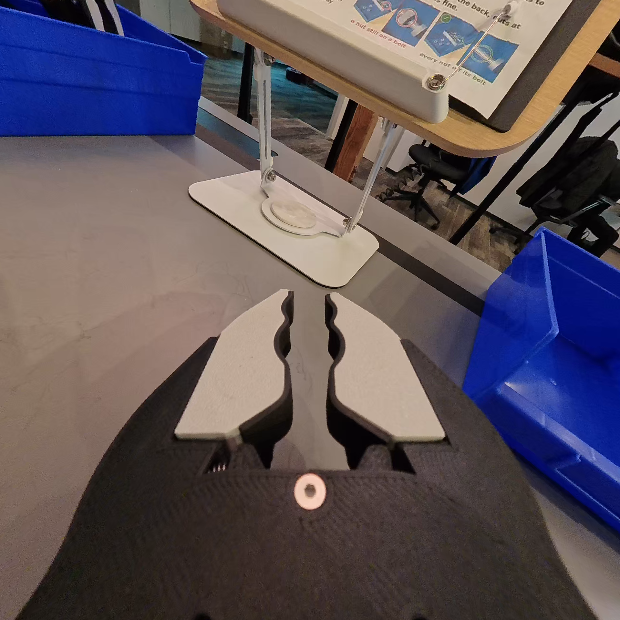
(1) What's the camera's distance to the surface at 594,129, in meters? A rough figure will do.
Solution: 2.78 m
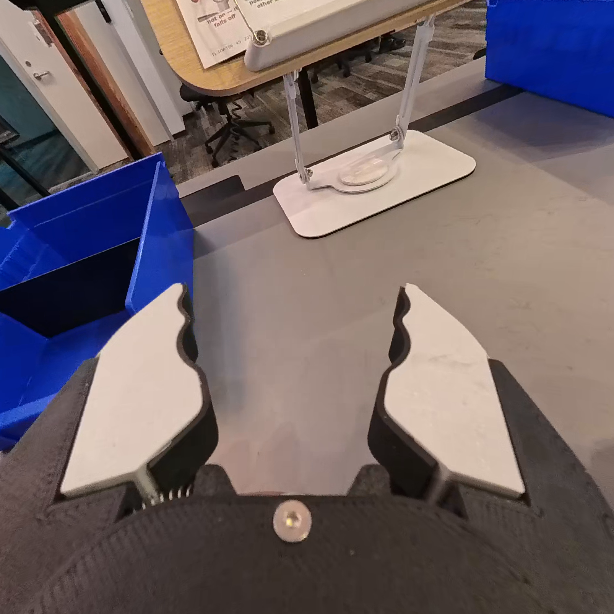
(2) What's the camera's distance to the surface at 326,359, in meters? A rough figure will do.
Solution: 0.25 m
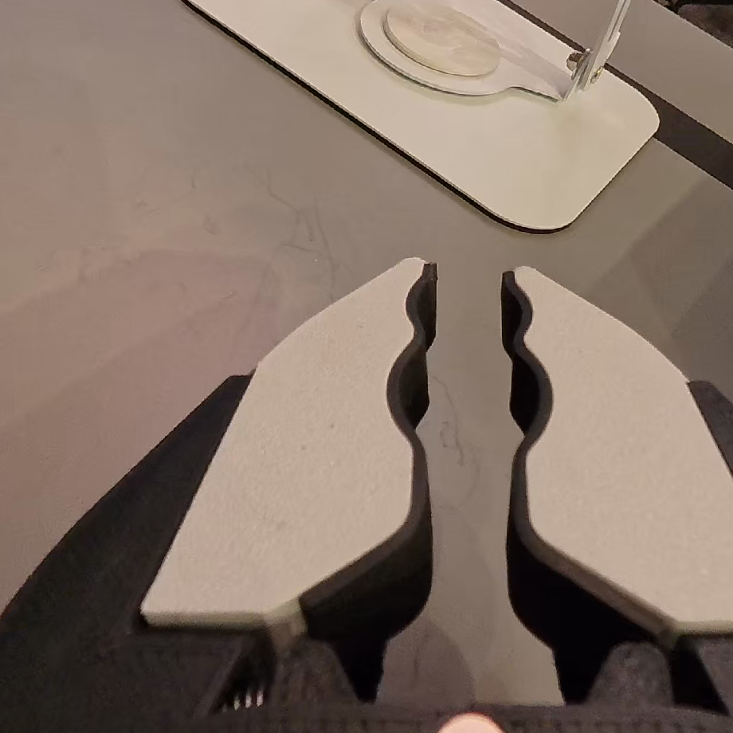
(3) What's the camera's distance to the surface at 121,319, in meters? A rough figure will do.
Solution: 0.20 m
